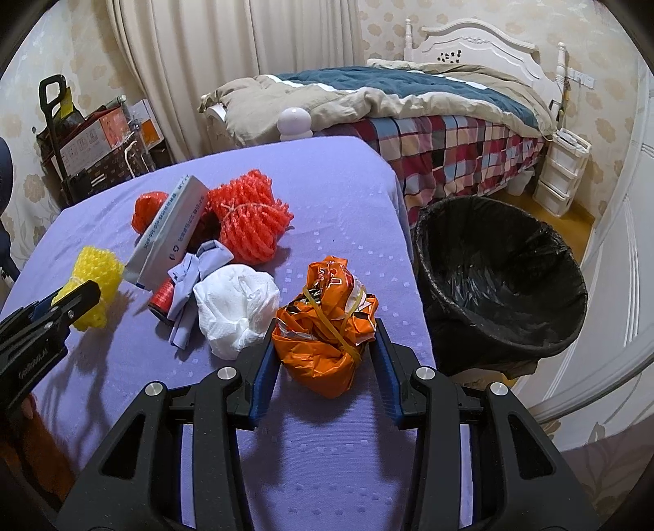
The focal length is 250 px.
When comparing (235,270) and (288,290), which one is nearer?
(235,270)

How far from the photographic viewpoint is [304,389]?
117 millimetres

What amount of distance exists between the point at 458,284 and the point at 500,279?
3.90 inches

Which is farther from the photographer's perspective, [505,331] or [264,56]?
[264,56]

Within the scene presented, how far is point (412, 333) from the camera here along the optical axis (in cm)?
13.1

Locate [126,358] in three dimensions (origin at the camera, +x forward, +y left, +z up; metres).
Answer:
(0.130, 0.146, -0.069)

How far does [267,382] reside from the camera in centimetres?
8.2

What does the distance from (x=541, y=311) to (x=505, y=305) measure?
69mm

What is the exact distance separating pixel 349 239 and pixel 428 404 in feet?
0.465

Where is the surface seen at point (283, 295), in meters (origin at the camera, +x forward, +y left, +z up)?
(0.159, 0.029, -0.021)

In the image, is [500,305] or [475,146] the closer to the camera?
[500,305]

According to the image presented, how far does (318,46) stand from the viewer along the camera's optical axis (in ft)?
5.254

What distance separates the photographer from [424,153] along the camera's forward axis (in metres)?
0.609

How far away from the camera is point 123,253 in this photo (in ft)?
0.705

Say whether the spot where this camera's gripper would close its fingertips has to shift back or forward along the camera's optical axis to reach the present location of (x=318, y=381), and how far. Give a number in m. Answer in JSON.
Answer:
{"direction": "back", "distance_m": 0.034}

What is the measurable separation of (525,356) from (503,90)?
1666 millimetres

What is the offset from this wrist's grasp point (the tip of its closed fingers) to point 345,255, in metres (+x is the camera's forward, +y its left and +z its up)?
(0.049, -0.011, 0.042)

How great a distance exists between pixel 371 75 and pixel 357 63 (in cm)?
145.9

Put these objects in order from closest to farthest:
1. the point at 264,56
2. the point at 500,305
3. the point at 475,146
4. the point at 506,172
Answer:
1. the point at 500,305
2. the point at 475,146
3. the point at 506,172
4. the point at 264,56

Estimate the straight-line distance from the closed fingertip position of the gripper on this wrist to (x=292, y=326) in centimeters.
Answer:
3.4

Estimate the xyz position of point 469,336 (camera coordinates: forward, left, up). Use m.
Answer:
(0.210, -0.139, -0.071)

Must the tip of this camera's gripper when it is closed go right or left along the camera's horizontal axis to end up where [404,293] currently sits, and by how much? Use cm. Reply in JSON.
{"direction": "right", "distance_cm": 4.6}

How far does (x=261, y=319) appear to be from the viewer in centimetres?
12.2

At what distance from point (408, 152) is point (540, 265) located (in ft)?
1.370

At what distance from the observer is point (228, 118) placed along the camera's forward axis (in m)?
0.564

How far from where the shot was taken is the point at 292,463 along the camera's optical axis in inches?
3.52

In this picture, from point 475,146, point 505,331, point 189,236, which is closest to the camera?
point 189,236
